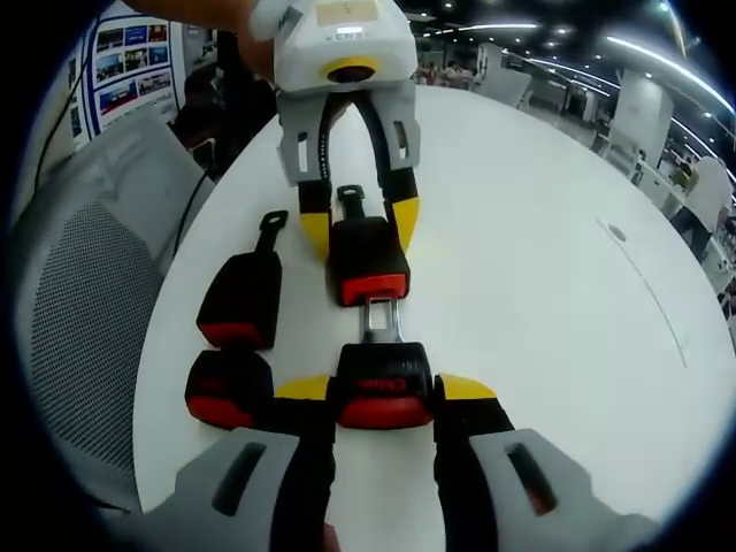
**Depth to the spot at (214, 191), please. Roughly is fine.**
About 29 centimeters.

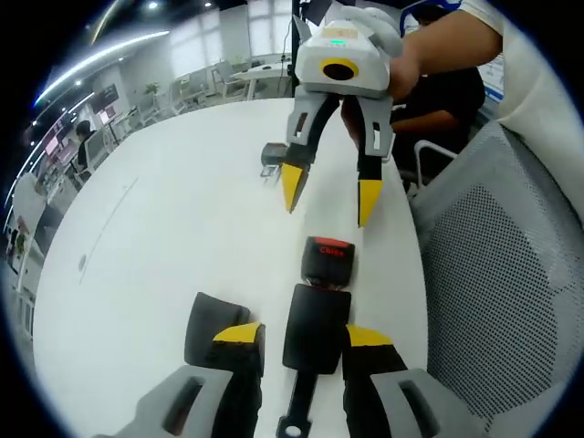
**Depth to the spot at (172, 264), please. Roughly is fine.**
About 21 centimeters.

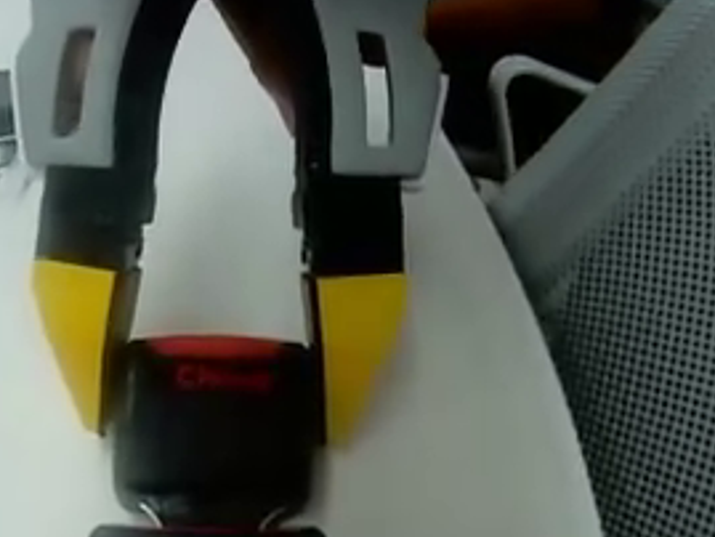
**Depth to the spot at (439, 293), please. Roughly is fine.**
About 21 centimeters.

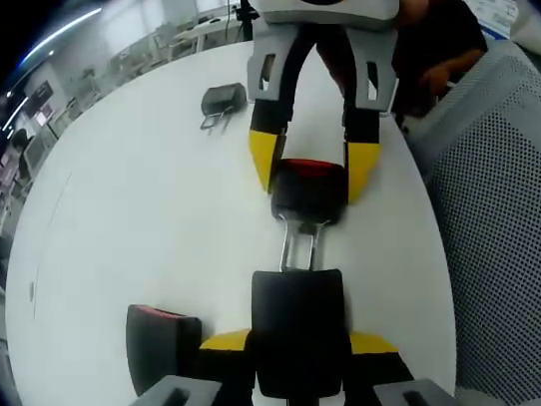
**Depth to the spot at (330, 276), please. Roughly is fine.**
About 10 centimeters.

